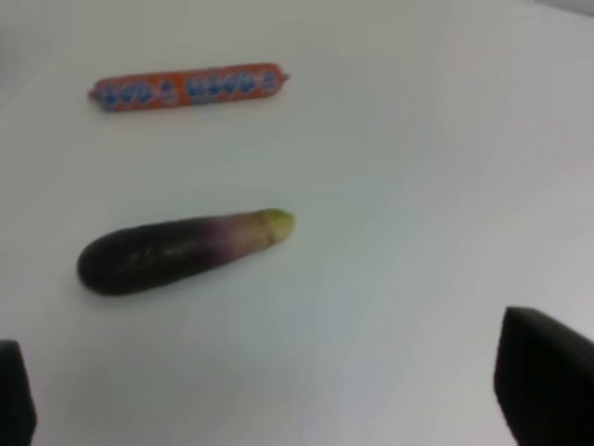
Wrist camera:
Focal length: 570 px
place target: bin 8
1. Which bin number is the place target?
Bin 8
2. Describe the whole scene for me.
An aubergine and a red packaged stick with blue and white printing lie on a plain pale surface. The red stick is above the aubergine, both on the left side of the view. Dark gripper fingers show at the lower left and lower right edges.
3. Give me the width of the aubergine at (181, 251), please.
4.1 centimeters
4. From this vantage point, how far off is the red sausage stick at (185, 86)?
50.5 centimeters
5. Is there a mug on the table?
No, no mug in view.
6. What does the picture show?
A wrist-camera view of a pale surface with an aubergine and a red printed stick on it.
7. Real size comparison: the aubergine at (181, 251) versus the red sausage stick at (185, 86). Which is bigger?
The red sausage stick
